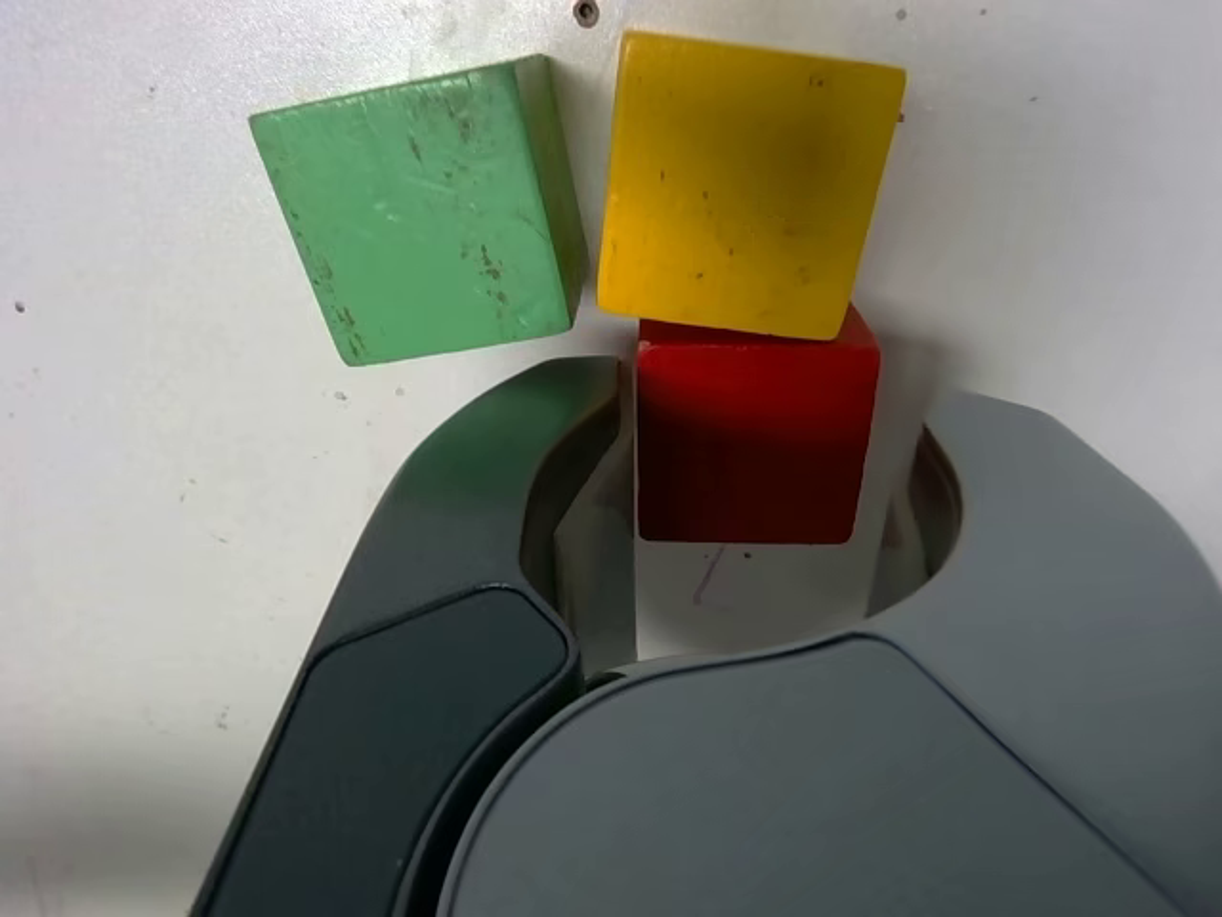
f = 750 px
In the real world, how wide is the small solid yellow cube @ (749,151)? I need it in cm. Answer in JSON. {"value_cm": 4}
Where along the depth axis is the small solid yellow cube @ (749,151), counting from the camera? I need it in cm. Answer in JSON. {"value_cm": 11}
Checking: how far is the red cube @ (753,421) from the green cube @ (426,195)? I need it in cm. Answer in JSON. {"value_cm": 6}
